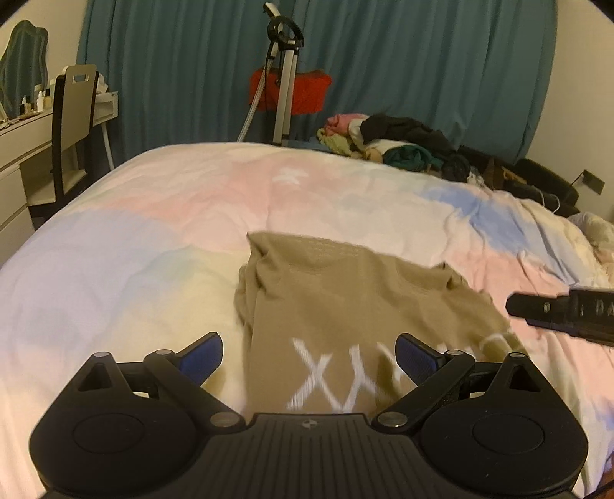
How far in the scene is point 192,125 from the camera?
1360 millimetres

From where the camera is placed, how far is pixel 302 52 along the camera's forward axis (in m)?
1.187

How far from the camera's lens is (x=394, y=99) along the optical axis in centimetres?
137.0

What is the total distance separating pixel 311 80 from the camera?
102.3 centimetres

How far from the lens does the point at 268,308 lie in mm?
203

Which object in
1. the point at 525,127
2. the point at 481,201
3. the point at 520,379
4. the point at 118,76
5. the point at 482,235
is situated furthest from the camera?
the point at 525,127

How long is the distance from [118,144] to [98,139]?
164 millimetres

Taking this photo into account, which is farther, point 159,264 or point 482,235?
point 482,235

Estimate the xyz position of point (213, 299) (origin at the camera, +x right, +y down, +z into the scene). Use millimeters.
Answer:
(-87, 31, 247)

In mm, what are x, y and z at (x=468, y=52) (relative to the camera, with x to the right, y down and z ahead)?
(922, -1244, 1120)

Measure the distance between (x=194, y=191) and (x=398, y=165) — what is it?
1.006 m

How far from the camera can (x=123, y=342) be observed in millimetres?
187

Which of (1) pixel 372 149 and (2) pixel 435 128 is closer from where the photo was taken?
(1) pixel 372 149

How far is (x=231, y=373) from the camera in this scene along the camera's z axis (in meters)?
0.193

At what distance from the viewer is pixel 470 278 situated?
0.350m

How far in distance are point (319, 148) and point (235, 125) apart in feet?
1.683

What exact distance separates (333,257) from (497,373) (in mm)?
186
